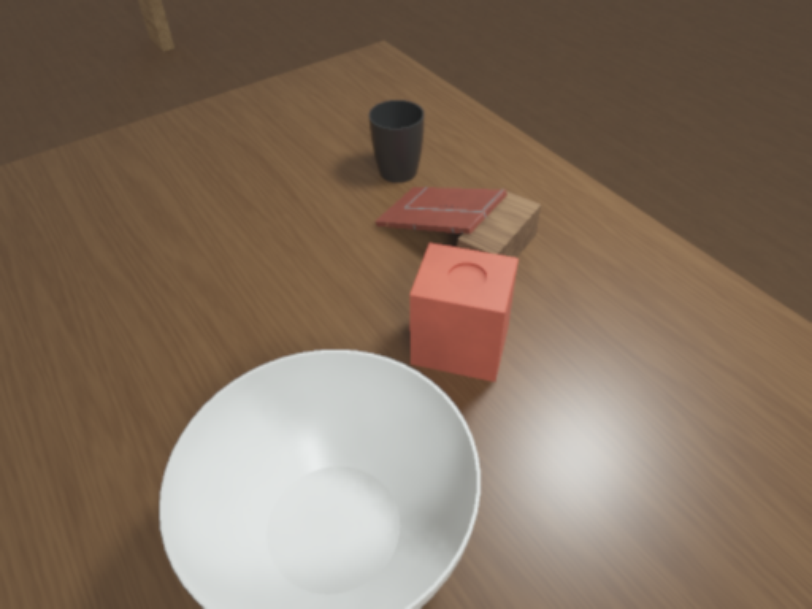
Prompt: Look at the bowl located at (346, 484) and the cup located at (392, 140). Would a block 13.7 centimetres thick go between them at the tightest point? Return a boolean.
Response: True

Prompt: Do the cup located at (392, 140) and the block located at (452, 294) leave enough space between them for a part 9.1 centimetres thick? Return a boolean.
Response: True

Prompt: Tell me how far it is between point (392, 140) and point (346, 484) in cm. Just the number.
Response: 34.4

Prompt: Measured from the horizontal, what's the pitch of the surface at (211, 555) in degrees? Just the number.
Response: 51

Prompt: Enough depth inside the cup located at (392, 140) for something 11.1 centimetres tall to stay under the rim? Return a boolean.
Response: False

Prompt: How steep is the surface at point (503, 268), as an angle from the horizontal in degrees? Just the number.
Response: 0

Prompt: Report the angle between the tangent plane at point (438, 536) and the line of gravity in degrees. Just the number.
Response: 43

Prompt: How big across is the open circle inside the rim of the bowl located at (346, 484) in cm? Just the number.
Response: 17.7

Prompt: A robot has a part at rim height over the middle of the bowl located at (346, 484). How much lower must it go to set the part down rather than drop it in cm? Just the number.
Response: 6.9

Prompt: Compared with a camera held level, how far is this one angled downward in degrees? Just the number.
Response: 47

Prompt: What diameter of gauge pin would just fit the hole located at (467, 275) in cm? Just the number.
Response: 2.8

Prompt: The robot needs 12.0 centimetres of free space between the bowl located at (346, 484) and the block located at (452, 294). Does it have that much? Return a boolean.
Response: False

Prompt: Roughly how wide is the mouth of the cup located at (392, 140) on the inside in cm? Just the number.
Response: 5.2

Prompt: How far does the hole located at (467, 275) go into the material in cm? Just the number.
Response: 0.3

